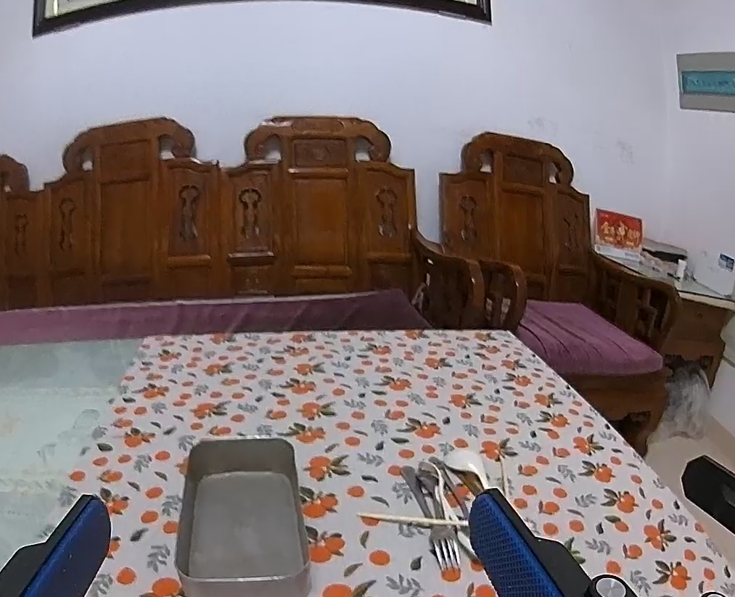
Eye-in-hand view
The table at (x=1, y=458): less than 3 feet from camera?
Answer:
Yes
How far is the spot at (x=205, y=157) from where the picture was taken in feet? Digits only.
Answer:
4.9
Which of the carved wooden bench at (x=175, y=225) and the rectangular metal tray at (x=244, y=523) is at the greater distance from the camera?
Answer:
carved wooden bench
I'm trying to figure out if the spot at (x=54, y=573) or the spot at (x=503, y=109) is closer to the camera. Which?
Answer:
spot at (x=54, y=573)
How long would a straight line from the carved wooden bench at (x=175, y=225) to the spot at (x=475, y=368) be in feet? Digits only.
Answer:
3.8
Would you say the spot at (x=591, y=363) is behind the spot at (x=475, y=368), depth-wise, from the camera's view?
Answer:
Yes
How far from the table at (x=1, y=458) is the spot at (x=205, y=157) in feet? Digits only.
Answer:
4.2
